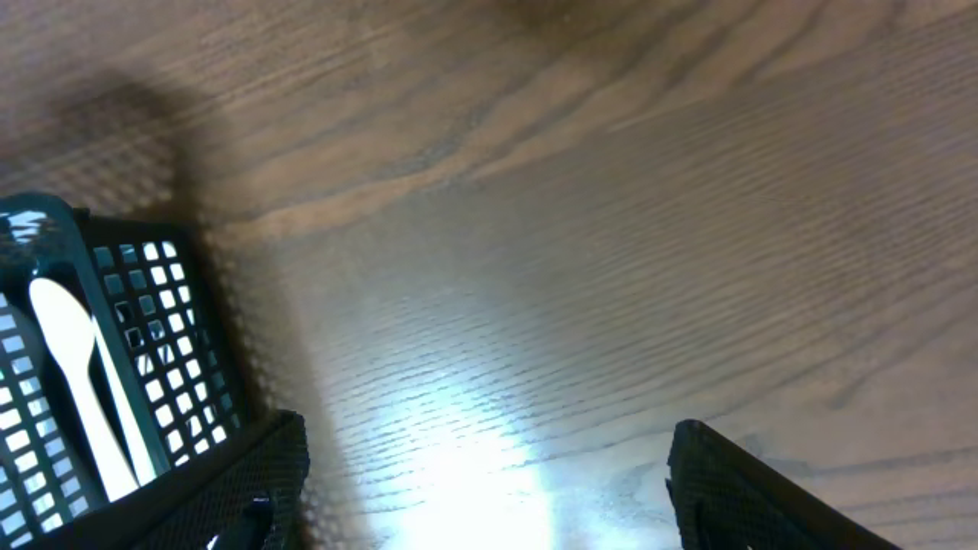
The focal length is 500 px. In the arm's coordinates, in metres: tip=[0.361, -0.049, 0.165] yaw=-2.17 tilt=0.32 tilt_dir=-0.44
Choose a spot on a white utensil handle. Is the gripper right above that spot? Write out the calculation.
White utensil handle: pixel (110, 459)
Going straight down, the gripper lands at: (502, 302)
Error right in the picture: about -0.224 m
Error up in the picture: about -0.094 m
Picture right, in the arm's axes = (cos(yaw), sin(yaw)) = (cos(-2.17), sin(-2.17)) = (-0.564, -0.826)
Picture up, in the arm's axes = (-sin(yaw), cos(yaw)) = (0.826, -0.564)
Move = error right * picture right + error up * picture up = -0.224 * (-0.564, -0.826) + (-0.094) * (0.826, -0.564) = (0.049, 0.238) m
Target = tip + move = (0.361, -0.049) + (0.049, 0.238) = (0.410, 0.189) m
Length of the move = sqrt(0.049^2 + 0.238^2) = 0.243 m
Lined up (within 0.02 m)? 0.243 >= 0.02, so no
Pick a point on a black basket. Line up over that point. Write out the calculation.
Black basket: pixel (124, 265)
Going straight down, the gripper lands at: (502, 302)
Error right in the picture: about -0.165 m
Error up in the picture: about 0.024 m
Picture right, in the arm's axes = (cos(yaw), sin(yaw)) = (cos(-2.17), sin(-2.17)) = (-0.564, -0.826)
Picture up, in the arm's axes = (-sin(yaw), cos(yaw)) = (0.826, -0.564)
Move = error right * picture right + error up * picture up = -0.165 * (-0.564, -0.826) + 0.024 * (0.826, -0.564) = (0.113, 0.123) m
Target = tip + move = (0.361, -0.049) + (0.113, 0.123) = (0.474, 0.074) m
Length of the move = sqrt(0.113^2 + 0.123^2) = 0.167 m
Lined up already (within 0.02 m)? 0.167 >= 0.02, so no
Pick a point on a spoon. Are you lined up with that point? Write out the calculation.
Spoon: pixel (63, 315)
Going straight down, the gripper lands at: (502, 302)
Error right in the picture: about -0.241 m
Error up in the picture: about -0.010 m
Picture right, in the arm's axes = (cos(yaw), sin(yaw)) = (cos(-2.17), sin(-2.17)) = (-0.564, -0.826)
Picture up, in the arm's axes = (-sin(yaw), cos(yaw)) = (0.826, -0.564)
Move = error right * picture right + error up * picture up = -0.241 * (-0.564, -0.826) + (-0.010) * (0.826, -0.564) = (0.128, 0.205) m
Target = tip + move = (0.361, -0.049) + (0.128, 0.205) = (0.489, 0.156) m
Length of the move = sqrt(0.128^2 + 0.205^2) = 0.242 m
Lined up (within 0.02 m)? 0.242 >= 0.02, so no
